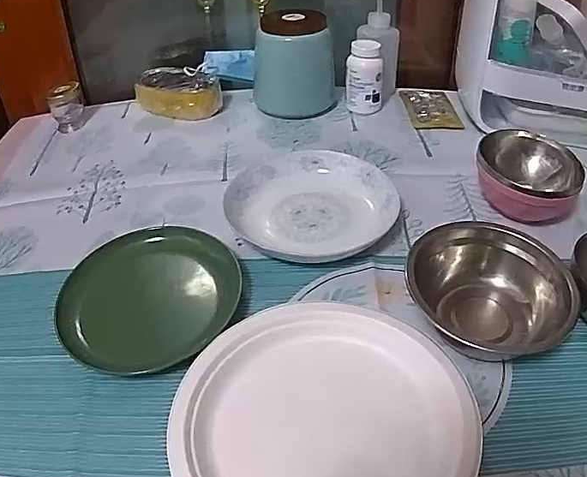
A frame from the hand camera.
Input: At what distance from the camera does the spot at [377, 7] appear? Tell me briefly.
Output: It's 69.6 centimeters away.
Input: Between the spot at [29, 283] and the spot at [308, 17], what's closest to the camera? Tell me briefly.
Output: The spot at [29, 283] is nearer the lens.
Input: How far back from the lens is the spot at [359, 14]? Tell me briefly.
Output: 74.7 centimeters or so.
Input: Between the spot at [56, 8] and the spot at [24, 226], which is at greater depth? Tell me briefly.
Output: The spot at [56, 8] is the farther one.
Input: What depth does the camera see the spot at [521, 121] at? Tell me briefly.
Output: Estimated at 66.3 centimeters.
Input: Tell me how far it is between the spot at [377, 7] and the spot at [24, 226]. Tell me briefly.
Output: It's about 54.5 centimeters.
Input: Estimate the distance that separates the spot at [521, 121] and the spot at [29, 283]. Tell me briefly.
Output: Around 63.7 centimeters, point to point.
